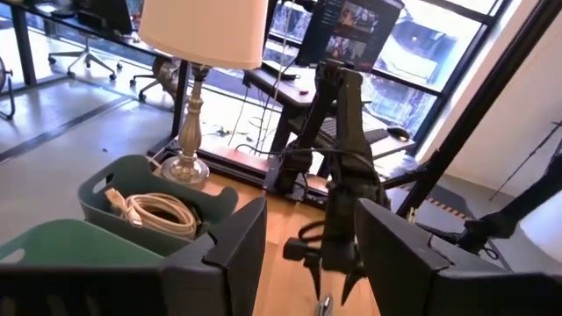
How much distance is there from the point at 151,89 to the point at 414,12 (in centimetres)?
321.4

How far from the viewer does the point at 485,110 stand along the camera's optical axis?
0.67m

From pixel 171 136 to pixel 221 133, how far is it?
466mm

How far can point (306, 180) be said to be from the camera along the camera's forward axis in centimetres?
89.0

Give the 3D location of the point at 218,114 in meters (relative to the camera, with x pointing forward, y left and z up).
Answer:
(3.121, 0.718, 0.508)

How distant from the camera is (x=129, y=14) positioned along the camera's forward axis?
197.9 centimetres

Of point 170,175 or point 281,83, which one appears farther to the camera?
point 281,83

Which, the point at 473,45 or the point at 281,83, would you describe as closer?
the point at 281,83

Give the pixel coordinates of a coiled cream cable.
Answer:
(159,213)

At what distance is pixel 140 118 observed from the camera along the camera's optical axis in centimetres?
270.8

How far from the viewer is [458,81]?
3452mm

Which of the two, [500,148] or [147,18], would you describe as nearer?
[147,18]

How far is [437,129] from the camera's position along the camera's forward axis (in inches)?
138.87

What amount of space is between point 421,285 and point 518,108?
4.13m

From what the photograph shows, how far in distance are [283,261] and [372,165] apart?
0.32 meters

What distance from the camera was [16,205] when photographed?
1564mm

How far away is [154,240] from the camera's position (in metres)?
0.49

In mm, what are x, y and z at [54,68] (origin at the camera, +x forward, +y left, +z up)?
(3003, 2444, 992)
